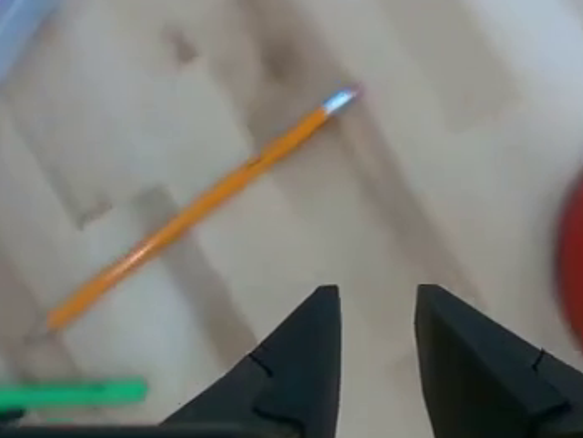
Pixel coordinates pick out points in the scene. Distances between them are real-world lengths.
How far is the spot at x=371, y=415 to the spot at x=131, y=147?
approx 17.3 cm
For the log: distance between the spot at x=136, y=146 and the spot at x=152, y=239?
4.7 cm or so.
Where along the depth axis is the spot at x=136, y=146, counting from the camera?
Looks like 26.9 cm.
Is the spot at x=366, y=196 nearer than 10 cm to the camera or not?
No
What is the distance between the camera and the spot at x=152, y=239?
Estimated at 25.9 cm.
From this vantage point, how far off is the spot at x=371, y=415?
Looks like 25.7 cm.
